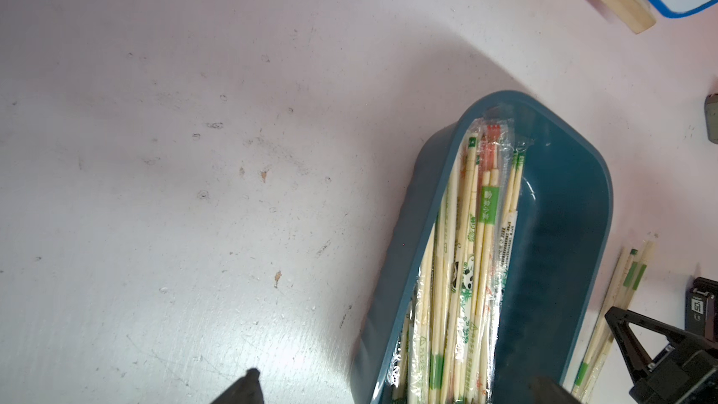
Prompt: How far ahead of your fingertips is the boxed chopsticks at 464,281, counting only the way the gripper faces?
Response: It's 5 inches.

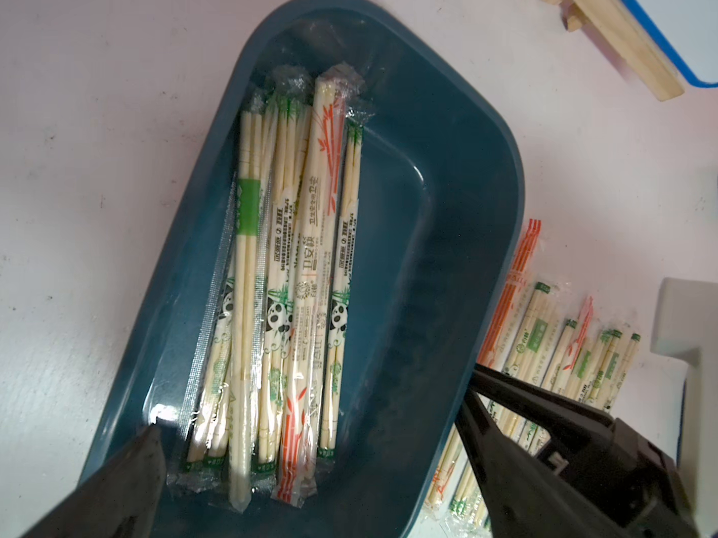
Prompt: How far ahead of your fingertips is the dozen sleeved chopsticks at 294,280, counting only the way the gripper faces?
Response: It's 4 inches.

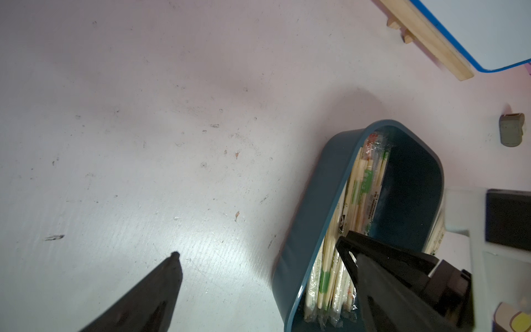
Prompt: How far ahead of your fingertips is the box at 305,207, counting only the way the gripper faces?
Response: It's 4 inches.

